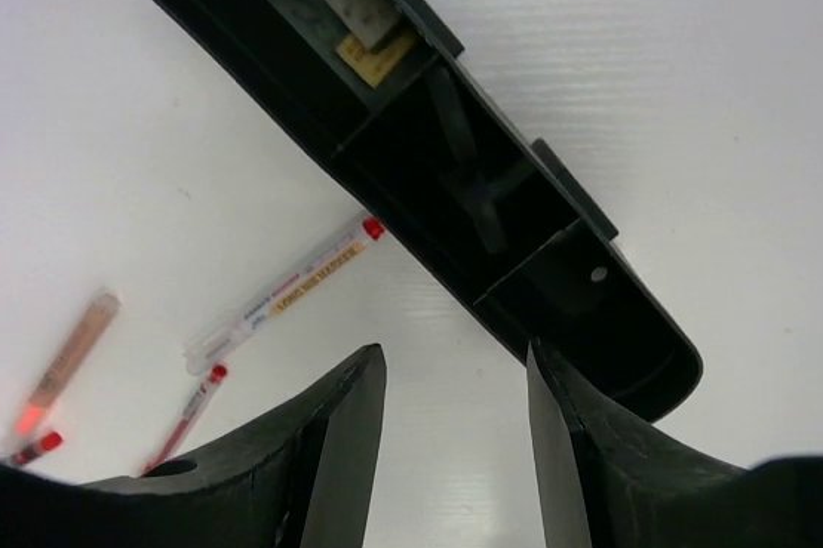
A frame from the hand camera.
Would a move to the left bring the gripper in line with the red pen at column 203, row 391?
yes
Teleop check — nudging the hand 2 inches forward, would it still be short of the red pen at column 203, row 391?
yes
